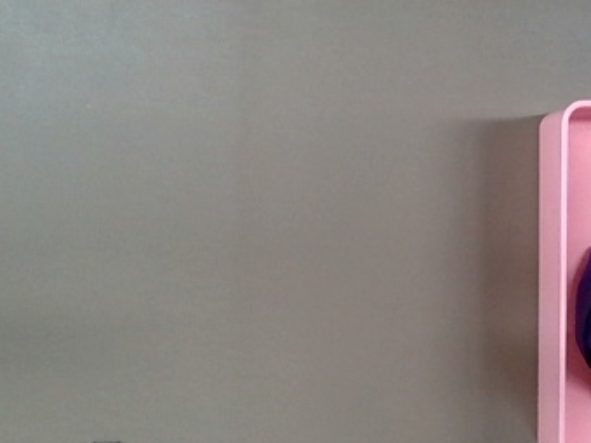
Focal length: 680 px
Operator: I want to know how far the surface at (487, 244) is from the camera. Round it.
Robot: Around 56 centimetres
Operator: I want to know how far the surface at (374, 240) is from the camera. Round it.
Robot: Around 57 centimetres
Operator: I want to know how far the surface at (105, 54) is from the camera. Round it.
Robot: Around 57 centimetres
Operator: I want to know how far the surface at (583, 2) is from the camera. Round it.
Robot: Around 52 centimetres
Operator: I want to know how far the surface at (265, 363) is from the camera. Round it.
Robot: Around 60 centimetres
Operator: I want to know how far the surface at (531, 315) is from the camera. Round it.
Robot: Around 57 centimetres
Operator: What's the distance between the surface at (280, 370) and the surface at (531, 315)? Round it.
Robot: Around 23 centimetres
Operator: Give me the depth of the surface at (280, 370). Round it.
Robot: Around 60 centimetres
